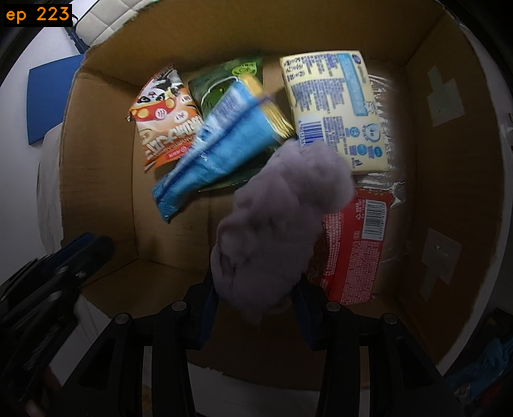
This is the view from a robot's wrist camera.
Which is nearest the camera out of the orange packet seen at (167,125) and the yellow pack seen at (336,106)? the yellow pack
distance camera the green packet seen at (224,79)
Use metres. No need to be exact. around 0.13 m
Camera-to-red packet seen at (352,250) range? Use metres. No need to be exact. around 0.14 m
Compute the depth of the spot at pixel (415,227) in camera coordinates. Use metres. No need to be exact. around 0.13 m
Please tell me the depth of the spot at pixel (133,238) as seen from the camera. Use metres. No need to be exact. around 0.21 m
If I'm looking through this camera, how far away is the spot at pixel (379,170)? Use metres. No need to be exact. around 0.10 m
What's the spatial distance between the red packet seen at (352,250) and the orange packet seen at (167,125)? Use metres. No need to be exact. around 0.18 m
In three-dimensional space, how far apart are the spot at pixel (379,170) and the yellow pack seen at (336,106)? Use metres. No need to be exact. around 0.04 m
